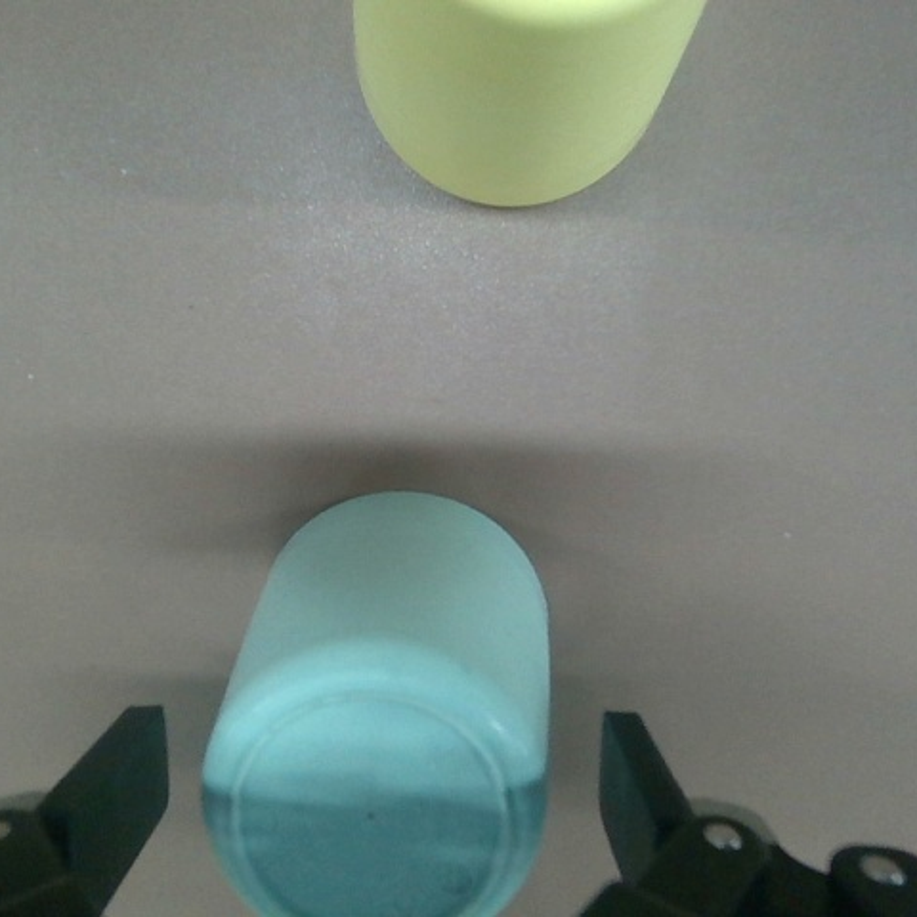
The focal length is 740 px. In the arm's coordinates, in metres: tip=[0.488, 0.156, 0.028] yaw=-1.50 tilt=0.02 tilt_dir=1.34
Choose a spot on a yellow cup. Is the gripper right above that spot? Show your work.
Yellow cup: at (509, 100)
Going straight down, the gripper lands at: (391, 730)
Gap right in the picture ≈ 0.024 m
Gap up in the picture ≈ 0.125 m
Picture right, in the arm's axes = (cos(yaw), sin(yaw)) = (cos(-1.50), sin(-1.50)) = (0.071, -0.997)
Picture up, in the arm's axes = (-sin(yaw), cos(yaw)) = (0.997, 0.071)
Move = gap right × picture right + gap up × picture up = 0.024 × (0.071, -0.997) + 0.125 × (0.997, 0.071) = (0.126, -0.015) m
Target = tip + move = (0.488, 0.156) + (0.126, -0.015) = (0.614, 0.141) m
Distance to move = √(0.126² + (-0.015)²) = 0.127 m
Lined up (within 0.02 m)? 0.127 ≥ 0.02, so no
